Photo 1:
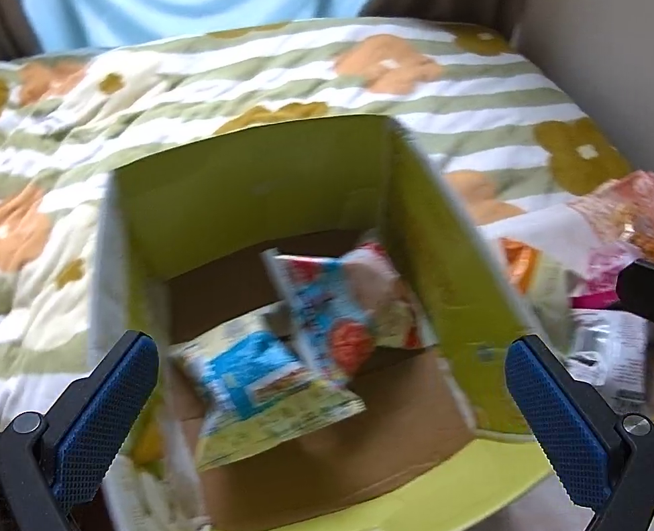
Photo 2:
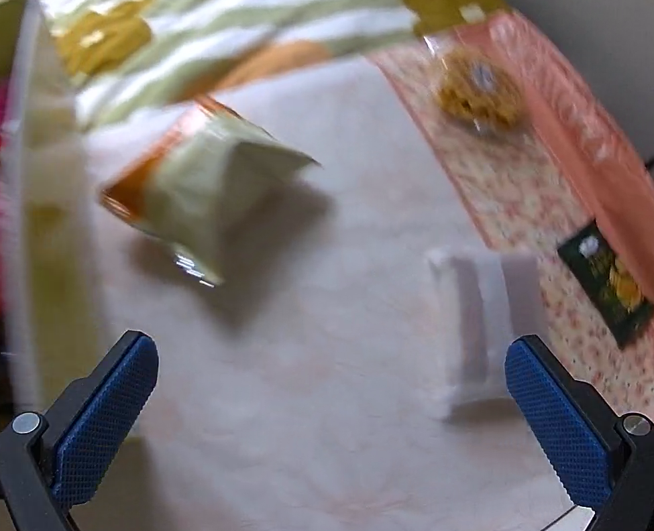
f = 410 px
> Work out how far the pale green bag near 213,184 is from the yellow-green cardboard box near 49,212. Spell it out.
Ten centimetres.
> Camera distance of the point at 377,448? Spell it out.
Twenty-three centimetres.
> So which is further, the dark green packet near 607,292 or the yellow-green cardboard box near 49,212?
The dark green packet.
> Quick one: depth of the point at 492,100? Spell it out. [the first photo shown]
Ninety-two centimetres.
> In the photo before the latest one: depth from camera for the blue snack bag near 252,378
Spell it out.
Twenty-five centimetres.
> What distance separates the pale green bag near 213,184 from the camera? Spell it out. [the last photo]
Twenty-three centimetres.
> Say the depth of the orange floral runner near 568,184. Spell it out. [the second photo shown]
Thirty-one centimetres.
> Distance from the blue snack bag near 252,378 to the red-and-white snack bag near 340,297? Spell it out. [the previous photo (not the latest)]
Nine centimetres.
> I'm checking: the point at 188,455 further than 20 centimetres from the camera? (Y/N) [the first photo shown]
Y.
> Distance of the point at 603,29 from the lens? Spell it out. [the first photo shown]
Eighty-five centimetres.
